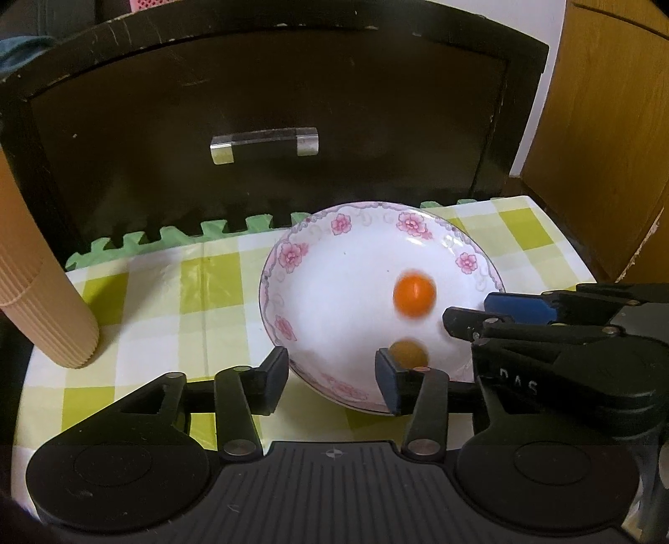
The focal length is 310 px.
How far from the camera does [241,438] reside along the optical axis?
65 millimetres

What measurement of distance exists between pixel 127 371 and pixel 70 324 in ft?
0.19

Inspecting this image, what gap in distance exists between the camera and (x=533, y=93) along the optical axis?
23.1 centimetres

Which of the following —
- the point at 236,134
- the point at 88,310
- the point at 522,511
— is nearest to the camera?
the point at 522,511

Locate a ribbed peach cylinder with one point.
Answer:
(38, 293)

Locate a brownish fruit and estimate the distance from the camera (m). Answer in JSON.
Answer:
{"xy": [408, 352], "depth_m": 0.211}

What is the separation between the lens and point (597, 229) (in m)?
0.55

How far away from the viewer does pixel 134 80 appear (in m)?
0.17

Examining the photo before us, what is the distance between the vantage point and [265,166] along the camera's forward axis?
26.6 centimetres

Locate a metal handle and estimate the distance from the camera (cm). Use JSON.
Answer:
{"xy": [264, 144], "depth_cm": 23.2}

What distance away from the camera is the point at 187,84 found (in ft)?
0.63

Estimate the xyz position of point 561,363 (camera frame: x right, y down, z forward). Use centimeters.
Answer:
(7.3, 2.6, 7.8)

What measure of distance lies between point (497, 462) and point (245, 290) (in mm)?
226

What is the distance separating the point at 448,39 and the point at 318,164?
0.553 ft

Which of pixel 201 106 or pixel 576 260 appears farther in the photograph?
pixel 576 260

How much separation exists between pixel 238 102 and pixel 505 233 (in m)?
0.29

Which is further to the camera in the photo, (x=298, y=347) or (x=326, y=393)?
(x=298, y=347)

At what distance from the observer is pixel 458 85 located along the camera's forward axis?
229 mm

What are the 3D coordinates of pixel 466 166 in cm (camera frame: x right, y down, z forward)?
(14.3, -12.7, 30.2)

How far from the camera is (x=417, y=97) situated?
236mm

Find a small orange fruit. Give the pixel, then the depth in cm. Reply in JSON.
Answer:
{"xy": [414, 297], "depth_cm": 23.2}

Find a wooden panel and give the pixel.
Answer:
(606, 146)
